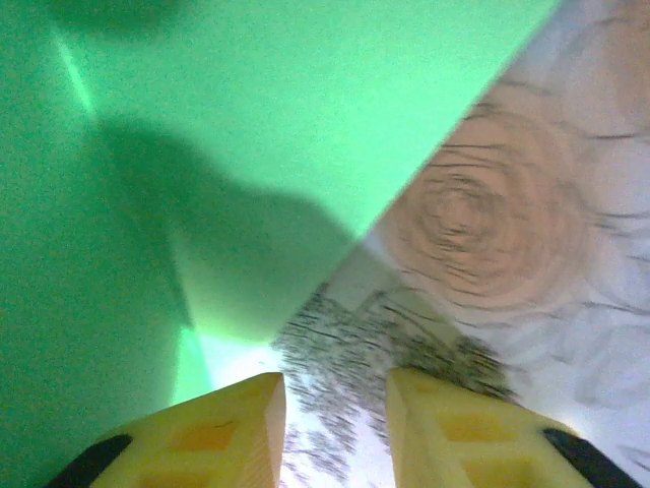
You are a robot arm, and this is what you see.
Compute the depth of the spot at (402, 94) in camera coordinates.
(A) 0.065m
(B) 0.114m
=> A
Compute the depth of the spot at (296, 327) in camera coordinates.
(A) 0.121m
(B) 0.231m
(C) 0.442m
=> A
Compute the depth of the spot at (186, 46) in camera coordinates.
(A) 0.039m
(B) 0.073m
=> B
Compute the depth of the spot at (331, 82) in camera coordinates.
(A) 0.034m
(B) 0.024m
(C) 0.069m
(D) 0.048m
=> C
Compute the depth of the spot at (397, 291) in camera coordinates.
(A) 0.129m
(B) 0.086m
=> B
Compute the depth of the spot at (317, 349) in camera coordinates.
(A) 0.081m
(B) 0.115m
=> B
